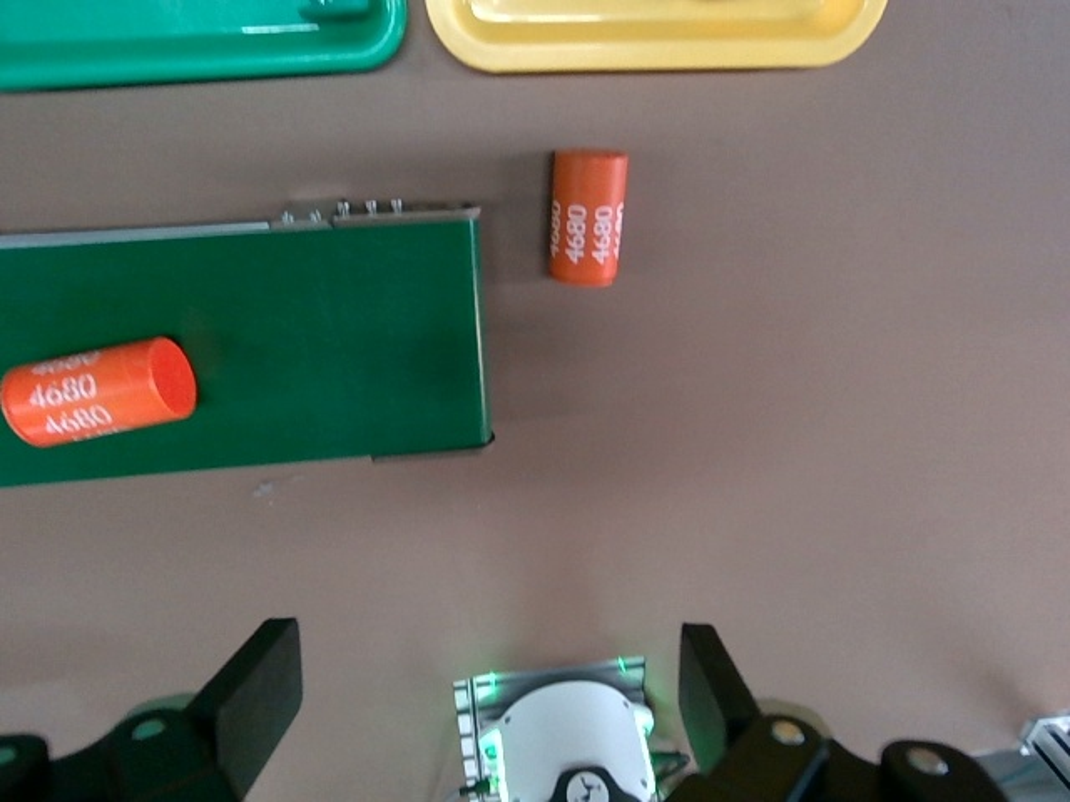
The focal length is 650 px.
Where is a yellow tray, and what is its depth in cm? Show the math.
Location: (495, 34)
Endpoints: (438, 35), (868, 35)
Apparent size = 868 − 438 = 430 px
Real size ≈ 25.0 cm
Depth = focal length × real size ÷ apparent size = 650 × 25.0 ÷ 430 = 37.8 cm
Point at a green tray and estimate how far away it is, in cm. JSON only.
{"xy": [331, 341], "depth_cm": 38.5}
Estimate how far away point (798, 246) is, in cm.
46.5
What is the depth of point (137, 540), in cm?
51.8
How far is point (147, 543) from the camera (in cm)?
52.0
